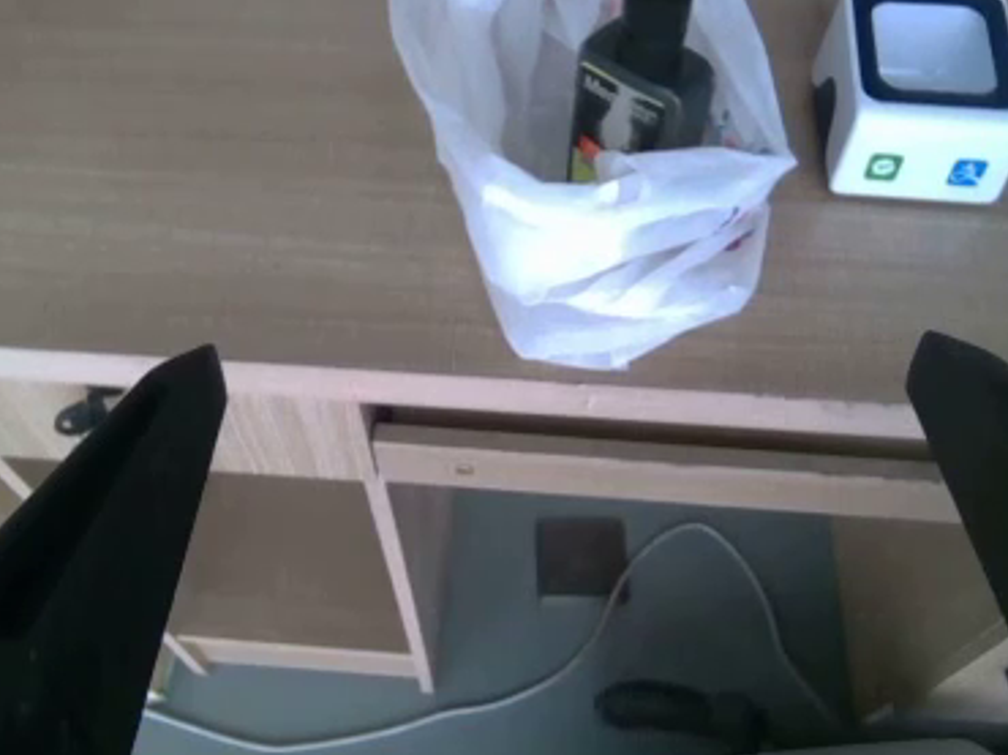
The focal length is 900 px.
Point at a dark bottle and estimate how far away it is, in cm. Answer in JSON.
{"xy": [647, 80], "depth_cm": 42.2}
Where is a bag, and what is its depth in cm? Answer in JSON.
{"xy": [622, 260], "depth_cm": 39.8}
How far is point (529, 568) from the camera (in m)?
1.16
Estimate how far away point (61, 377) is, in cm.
47.0
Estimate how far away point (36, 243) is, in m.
0.50
